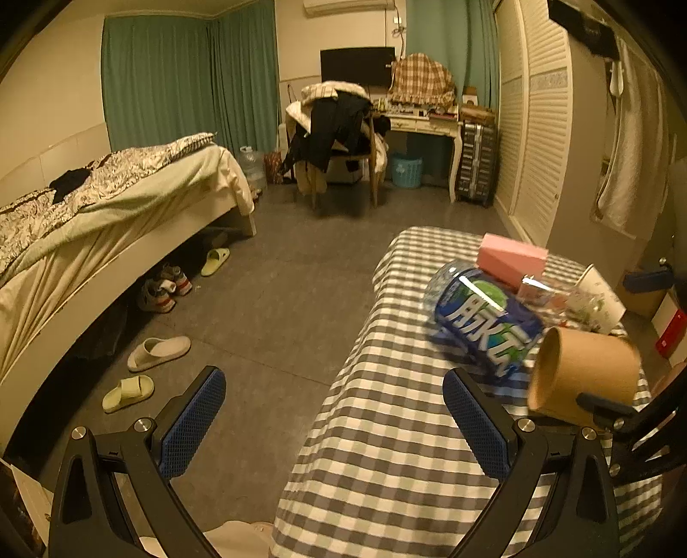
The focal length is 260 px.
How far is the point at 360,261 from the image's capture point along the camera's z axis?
1326mm

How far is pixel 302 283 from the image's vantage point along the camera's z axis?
1.20 metres

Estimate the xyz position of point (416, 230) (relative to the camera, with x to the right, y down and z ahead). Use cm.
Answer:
(14.5, -11.1, 43.6)

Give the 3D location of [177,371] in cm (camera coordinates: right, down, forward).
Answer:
(-57.0, 28.2, 81.9)

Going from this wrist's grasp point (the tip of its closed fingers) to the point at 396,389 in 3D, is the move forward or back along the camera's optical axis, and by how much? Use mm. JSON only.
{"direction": "forward", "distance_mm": 75}

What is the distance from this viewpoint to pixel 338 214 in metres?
1.82

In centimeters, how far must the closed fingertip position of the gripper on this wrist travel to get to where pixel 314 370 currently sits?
73.8

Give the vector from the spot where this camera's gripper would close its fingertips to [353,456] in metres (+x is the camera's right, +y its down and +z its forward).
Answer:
(0.015, 0.081, 0.033)

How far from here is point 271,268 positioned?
1.31 metres

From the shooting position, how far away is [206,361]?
86.1cm

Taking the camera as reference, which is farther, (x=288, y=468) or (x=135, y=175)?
(x=135, y=175)

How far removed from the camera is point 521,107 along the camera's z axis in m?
1.12

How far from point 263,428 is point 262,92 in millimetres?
3292

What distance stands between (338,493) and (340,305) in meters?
0.94

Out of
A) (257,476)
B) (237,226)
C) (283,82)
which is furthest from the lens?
(283,82)

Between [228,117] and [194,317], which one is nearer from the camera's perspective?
[194,317]

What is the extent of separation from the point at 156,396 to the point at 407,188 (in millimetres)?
2442

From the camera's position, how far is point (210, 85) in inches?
90.96

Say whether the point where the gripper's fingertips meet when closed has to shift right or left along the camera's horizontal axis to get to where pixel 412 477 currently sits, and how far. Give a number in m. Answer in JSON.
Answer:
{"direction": "right", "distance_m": 0.055}

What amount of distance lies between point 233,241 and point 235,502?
1.45 m

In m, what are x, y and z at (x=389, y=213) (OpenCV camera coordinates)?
(0.404, -0.579, 1.811)

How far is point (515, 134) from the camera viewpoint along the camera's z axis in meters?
1.34

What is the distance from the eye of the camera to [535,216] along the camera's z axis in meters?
1.13

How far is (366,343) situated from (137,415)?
894 millimetres

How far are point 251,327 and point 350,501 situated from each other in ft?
3.02

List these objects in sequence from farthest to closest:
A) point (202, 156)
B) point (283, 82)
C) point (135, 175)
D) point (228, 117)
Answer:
point (228, 117) > point (283, 82) > point (202, 156) > point (135, 175)

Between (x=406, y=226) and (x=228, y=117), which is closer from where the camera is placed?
(x=406, y=226)
